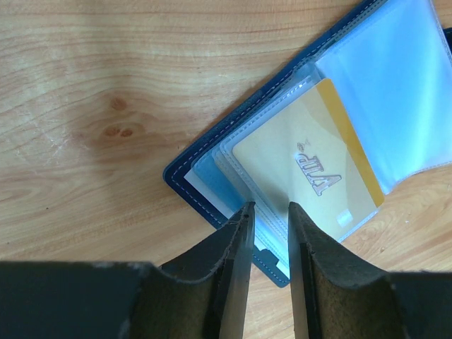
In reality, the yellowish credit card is 52 mm wide.
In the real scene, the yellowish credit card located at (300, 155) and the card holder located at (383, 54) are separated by 62 mm, point to point.
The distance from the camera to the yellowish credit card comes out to 141 mm.
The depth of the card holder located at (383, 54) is 143 mm.
